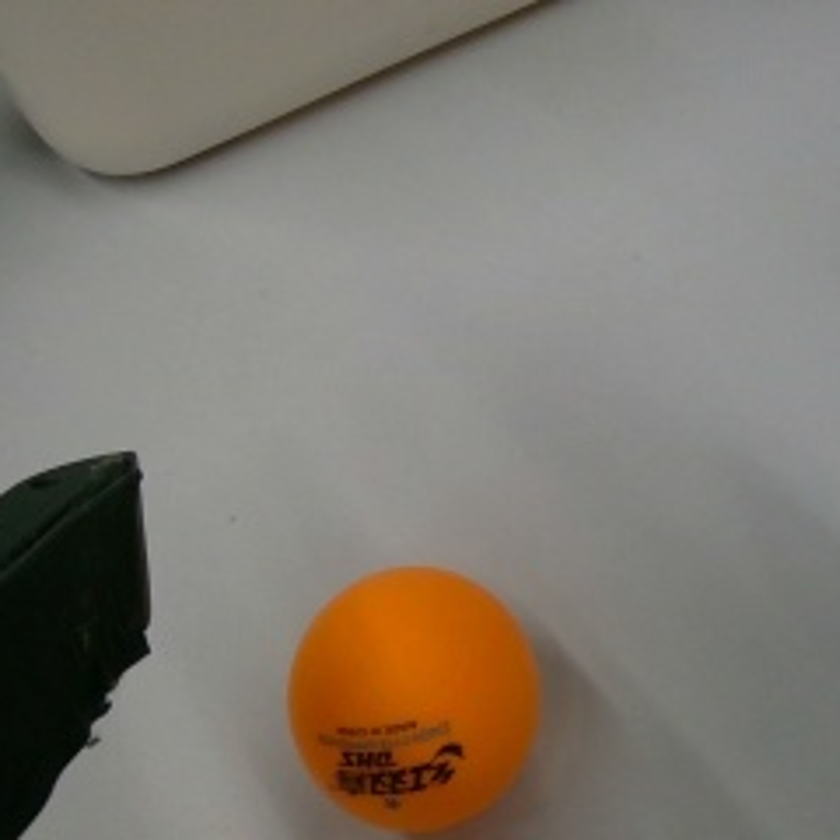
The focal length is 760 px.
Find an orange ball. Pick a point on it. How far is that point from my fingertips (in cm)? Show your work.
Where the fingertips would meet: pixel (500, 464), depth ≈ 11.2 cm
Orange ball: pixel (411, 691), depth ≈ 10.6 cm
Forward = object depth − fingertip depth = 10.6 − 11.2 = -0.6 cm
Right of the fingertips ≈ -1.3 cm
Down from the fingertips ≈ 3.1 cm
Total distance = √(forward² + right² + down²) = √((-0.6)² + (-1.3)² + 3.1²) = 3.4 cm
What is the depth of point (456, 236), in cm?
22.1
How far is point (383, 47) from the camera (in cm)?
26.4
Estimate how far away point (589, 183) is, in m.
0.230
